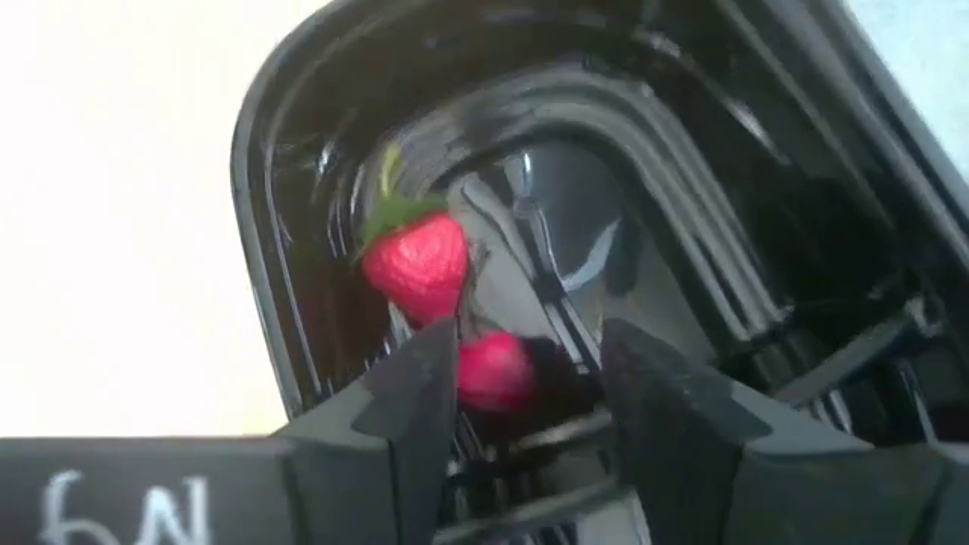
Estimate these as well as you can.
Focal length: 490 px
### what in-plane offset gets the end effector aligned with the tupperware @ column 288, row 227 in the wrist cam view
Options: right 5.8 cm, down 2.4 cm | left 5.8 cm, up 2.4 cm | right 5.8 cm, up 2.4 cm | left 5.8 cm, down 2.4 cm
left 5.8 cm, up 2.4 cm

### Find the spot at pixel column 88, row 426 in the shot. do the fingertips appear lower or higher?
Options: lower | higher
higher

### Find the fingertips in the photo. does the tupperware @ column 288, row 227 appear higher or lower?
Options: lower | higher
higher

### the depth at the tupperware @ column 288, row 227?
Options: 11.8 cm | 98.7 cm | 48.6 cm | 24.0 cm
11.8 cm

